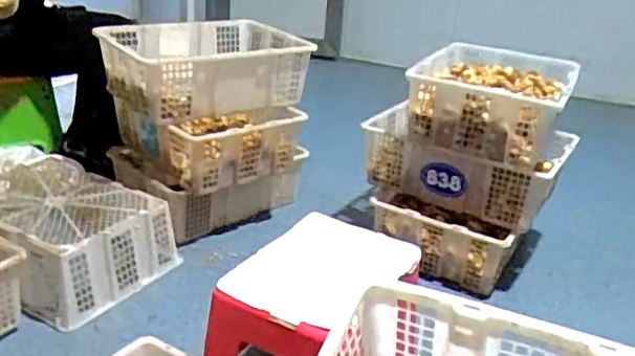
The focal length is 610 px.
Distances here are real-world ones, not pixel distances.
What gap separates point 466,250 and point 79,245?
2.671 ft

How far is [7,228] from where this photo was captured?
1.167 metres

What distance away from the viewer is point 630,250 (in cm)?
155.2

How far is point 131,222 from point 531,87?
918 mm

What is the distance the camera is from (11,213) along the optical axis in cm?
122.1

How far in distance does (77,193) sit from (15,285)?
0.257m

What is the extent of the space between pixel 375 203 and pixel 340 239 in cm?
44.1

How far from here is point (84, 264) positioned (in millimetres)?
1171

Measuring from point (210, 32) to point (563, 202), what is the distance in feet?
3.515

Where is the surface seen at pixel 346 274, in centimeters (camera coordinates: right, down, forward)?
(4.5, 15.0, 94.0)

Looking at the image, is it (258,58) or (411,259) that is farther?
(258,58)

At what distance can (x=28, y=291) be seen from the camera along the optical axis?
46.37 inches

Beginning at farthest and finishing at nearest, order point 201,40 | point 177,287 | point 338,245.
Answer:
point 201,40
point 177,287
point 338,245

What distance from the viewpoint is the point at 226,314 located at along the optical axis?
86.8 centimetres

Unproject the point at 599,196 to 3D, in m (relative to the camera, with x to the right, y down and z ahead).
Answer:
(0.848, 0.055, 1.818)

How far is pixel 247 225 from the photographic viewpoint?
155.1 cm

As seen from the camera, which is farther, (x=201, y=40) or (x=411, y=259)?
(x=201, y=40)

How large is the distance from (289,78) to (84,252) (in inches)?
23.68

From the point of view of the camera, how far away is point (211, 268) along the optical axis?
1.412 meters

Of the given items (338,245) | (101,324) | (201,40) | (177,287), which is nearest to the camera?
(338,245)

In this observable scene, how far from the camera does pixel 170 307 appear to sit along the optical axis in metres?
1.245

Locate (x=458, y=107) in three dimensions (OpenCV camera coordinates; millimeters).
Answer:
(298, -150, 1282)

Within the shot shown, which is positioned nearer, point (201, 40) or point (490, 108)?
point (490, 108)
